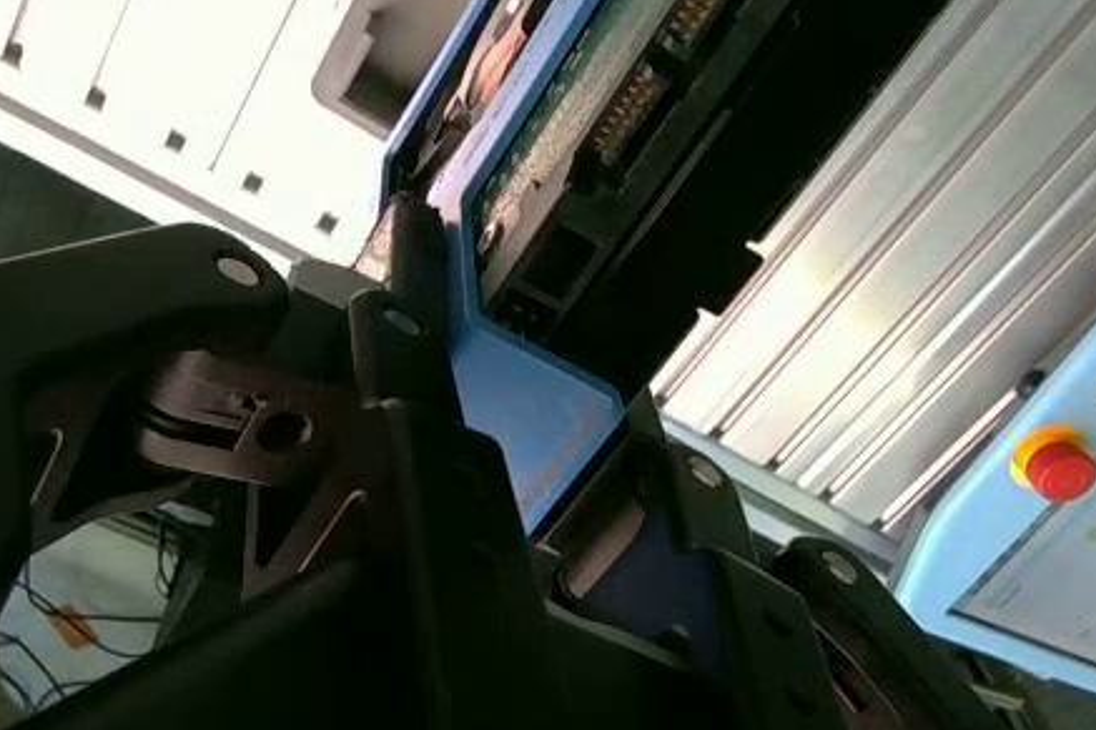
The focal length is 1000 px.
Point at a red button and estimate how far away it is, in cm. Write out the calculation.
Pixel: (1057, 470)
Edge pixels: (1027, 437), (1084, 493)
Span in pixels = √((1084 - 1027)² + (493 - 437)²) = 80 px
Real span ≈ 3.6 cm
Depth = focal length · real span / span in pixels = 1000 · 3.6 / 80 = 45.0 cm
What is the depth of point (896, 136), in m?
0.453
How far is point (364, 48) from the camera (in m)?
0.396
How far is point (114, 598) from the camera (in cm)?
150.4
